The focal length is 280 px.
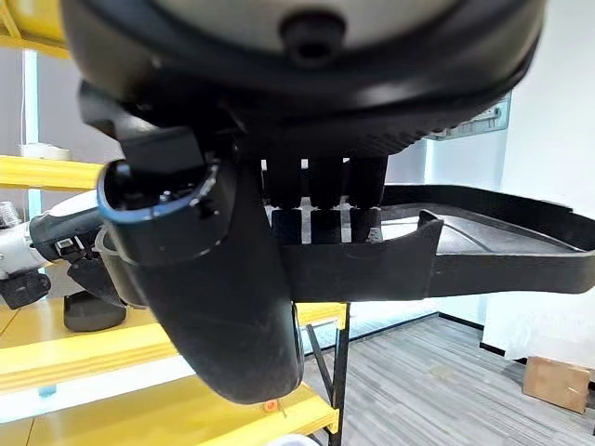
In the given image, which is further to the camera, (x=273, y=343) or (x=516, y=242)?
(x=516, y=242)

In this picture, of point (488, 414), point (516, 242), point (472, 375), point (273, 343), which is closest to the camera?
point (273, 343)

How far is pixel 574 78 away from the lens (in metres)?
1.511

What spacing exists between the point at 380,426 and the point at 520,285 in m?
1.257

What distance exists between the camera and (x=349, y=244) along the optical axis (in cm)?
9.2

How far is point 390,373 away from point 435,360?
0.316 m

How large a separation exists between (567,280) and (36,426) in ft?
4.096

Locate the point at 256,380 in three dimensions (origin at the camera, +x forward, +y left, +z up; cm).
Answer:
(9.5, 1.3, -5.0)

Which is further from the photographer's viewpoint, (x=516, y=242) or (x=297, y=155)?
(x=516, y=242)

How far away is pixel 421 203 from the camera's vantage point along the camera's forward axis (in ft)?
0.770

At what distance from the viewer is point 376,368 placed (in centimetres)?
148.0

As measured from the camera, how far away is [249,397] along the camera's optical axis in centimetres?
9.8

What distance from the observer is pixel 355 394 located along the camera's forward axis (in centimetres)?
128.8

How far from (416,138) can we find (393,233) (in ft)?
0.374

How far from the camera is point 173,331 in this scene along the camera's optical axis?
8.1 cm

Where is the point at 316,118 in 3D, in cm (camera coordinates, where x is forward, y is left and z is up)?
(6.0, -0.4, 2.4)

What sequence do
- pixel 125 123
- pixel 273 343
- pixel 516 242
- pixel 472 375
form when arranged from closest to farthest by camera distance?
1. pixel 125 123
2. pixel 273 343
3. pixel 516 242
4. pixel 472 375

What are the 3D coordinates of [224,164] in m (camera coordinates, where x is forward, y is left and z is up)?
(0.065, 0.017, 0.015)

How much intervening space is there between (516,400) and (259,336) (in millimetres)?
1714

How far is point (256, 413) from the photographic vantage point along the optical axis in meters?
0.937

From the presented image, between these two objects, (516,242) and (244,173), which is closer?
(244,173)

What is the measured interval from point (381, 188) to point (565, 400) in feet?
5.755

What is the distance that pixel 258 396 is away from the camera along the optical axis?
0.100m
